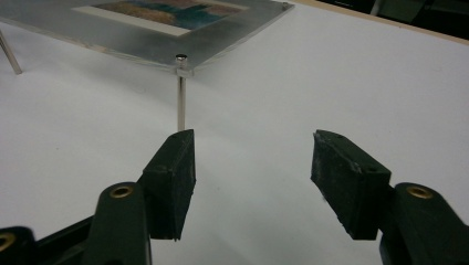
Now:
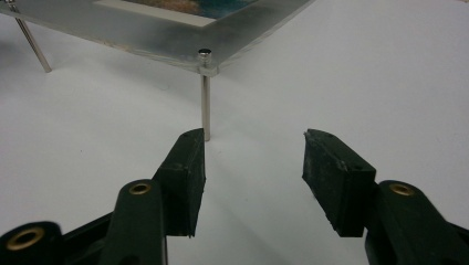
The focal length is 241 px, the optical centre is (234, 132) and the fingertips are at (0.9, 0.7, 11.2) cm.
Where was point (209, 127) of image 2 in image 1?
[184, 127]
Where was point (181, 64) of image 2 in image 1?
[160, 66]
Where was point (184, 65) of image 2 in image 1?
[162, 67]
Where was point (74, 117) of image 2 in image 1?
[49, 118]
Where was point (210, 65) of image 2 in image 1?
[186, 68]
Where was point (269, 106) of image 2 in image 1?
[240, 109]
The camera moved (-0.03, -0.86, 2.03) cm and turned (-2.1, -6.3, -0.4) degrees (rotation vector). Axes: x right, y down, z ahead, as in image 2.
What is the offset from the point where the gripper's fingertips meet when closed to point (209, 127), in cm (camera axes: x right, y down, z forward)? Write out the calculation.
In image 1: (184, 127)
Lens distortion: small
Corrected for the turn = (184, 127) rotated by (2.1, 6.3, 0.4) degrees = (211, 118)
Shift in y = 118 − 127 = -9 px, too small to triangulate
Depth by eye ≈ 18.4 cm
Right of the camera = (x − centre x) × depth ÷ focal length = (209 − 234) × 18.4 ÷ 241 = -1.9 cm
Down from the camera = (y − centre y) × depth ÷ focal length = (127 − 132) × 18.4 ÷ 241 = -0.4 cm
From the fingertips = (right, down, depth) − fingertips = (-1.9, -0.4, 18.4) − (0.9, 0.7, 11.2) = (-2.8, -1.1, 7.2) cm
Would the fingertips close on that exact spot? no
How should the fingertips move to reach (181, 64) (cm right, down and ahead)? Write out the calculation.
In image 1: (160, 66)
Lens distortion: small
Corrected for the turn = (160, 66) rotated by (2.1, 6.3, 0.4) degrees = (188, 58)
Shift in x = 188 − 181 = 7 px, too small to triangulate
Depth by eye ≈ 14.5 cm
Right of the camera = (x − centre x) × depth ÷ focal length = (181 − 234) × 14.5 ÷ 241 = -3.2 cm
Down from the camera = (y − centre y) × depth ÷ focal length = (64 − 132) × 14.5 ÷ 241 = -4.1 cm
From the fingertips = (right, down, depth) − fingertips = (-3.2, -4.1, 14.5) − (0.9, 0.7, 11.2) = (-4.1, -4.8, 3.3) cm
Would the fingertips close on that exact spot? no
